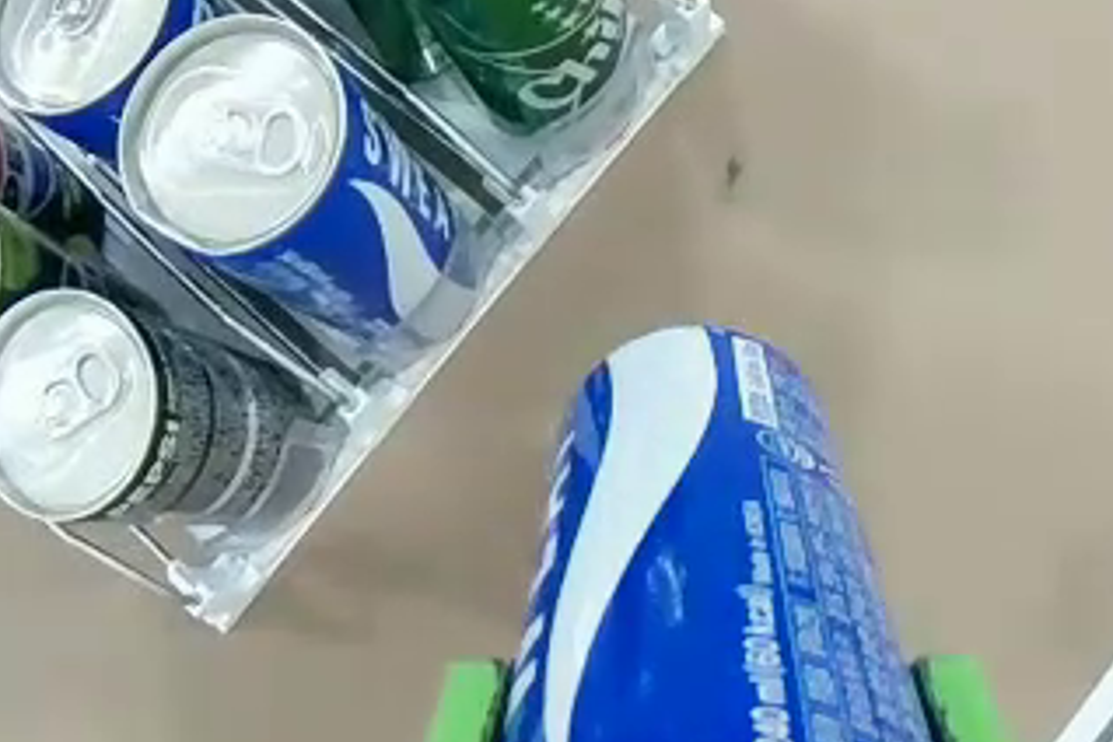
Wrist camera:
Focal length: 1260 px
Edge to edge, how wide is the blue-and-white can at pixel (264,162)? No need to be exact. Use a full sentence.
The span of the blue-and-white can at pixel (264,162) from edge to edge is 2 in.
